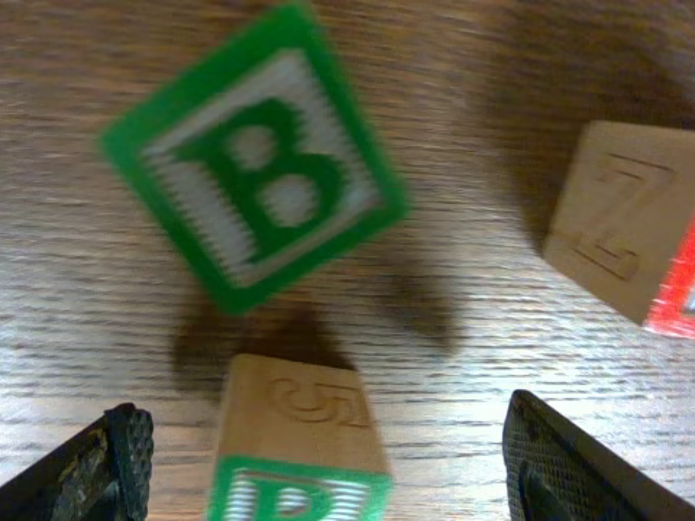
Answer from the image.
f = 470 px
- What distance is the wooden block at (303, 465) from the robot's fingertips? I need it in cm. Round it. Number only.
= 2
